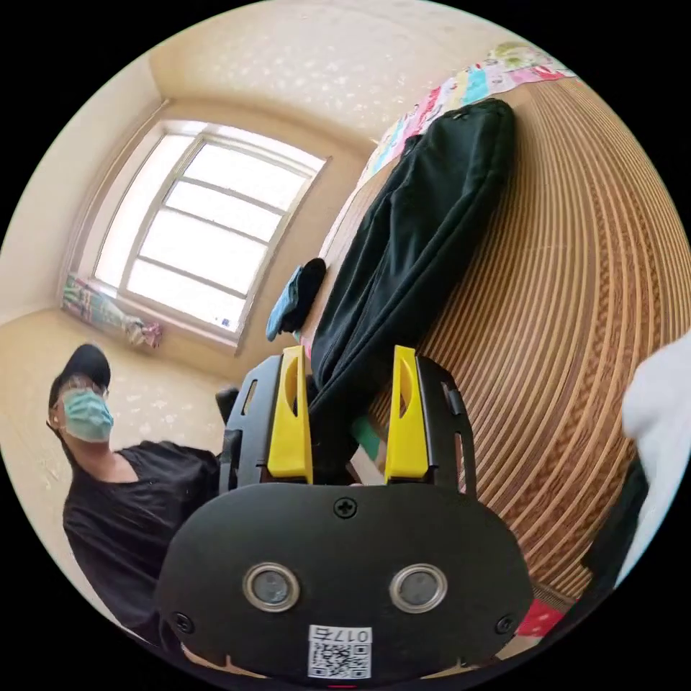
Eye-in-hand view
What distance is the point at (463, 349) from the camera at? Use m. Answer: 0.153 metres
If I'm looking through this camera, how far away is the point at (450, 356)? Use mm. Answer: 163 millimetres
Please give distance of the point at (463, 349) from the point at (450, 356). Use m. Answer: 0.014 metres
